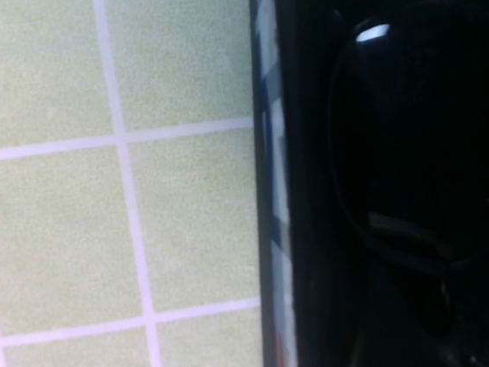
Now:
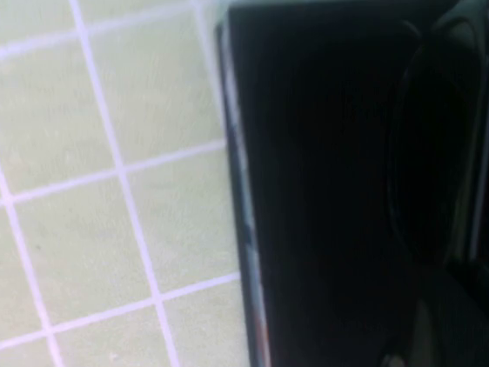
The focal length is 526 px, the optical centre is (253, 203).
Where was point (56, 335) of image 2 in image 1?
[5, 349]
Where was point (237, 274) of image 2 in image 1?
[260, 299]
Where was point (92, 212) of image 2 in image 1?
[75, 191]
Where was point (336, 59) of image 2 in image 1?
[447, 15]
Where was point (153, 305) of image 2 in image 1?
[143, 327]
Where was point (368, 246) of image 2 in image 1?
[458, 289]
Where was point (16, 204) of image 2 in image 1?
out of view
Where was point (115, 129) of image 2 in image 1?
[120, 79]
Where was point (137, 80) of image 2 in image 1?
[160, 15]
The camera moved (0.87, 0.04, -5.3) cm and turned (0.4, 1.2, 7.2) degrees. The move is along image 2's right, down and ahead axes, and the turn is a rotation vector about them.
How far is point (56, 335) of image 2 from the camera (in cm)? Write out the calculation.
In image 1: (5, 349)
Lens distortion: small
Corrected for the turn = (5, 349) rotated by (-0.4, -1.2, -7.2) degrees = (12, 385)
Disparity in y = 385 - 335 = 50 px
Pixels from centre = 385 - 203 = 182 px
Depth = (focal length × move down - pixels from centre × move ahead) / disparity = (526 × 0.04 - 182 × (-5.3)) / 50 = (21.04 - (-964.6)) / 50 = 985.64 / 50 = 19.7 cm
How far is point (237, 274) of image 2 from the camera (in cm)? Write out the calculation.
In image 1: (260, 299)
Lens distortion: small
Corrected for the turn = (260, 299) rotated by (-0.4, -1.2, -7.2) degrees = (261, 302)
Disparity in y = 302 - 274 = 28 px
Pixels from centre = 302 - 203 = 99 px
Depth = (focal length × move down - pixels from centre × move ahead) / disparity = (526 × 0.04 - 99 × (-5.3)) / 28 = (21.04 - (-524.7)) / 28 = 545.74 / 28 = 19.5 cm
